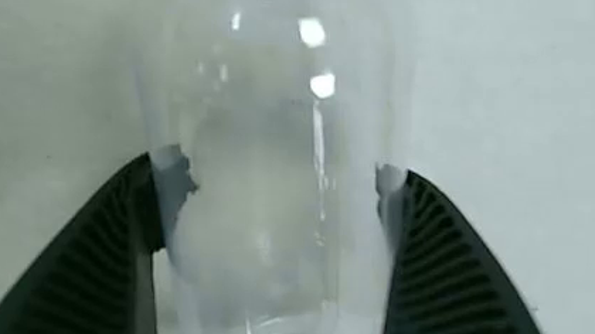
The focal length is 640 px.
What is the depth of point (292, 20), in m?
0.13
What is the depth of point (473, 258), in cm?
10.3
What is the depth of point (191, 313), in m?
0.15
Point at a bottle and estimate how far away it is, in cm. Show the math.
Location: (274, 92)
Opposite edges: (147, 124), (405, 134)
Apparent size = √((405 - 147)² + (134 - 124)²) = 258 px
Actual size ≈ 5.7 cm
Depth = focal length · actual size / apparent size = 640 · 5.7 / 258 = 14.1 cm
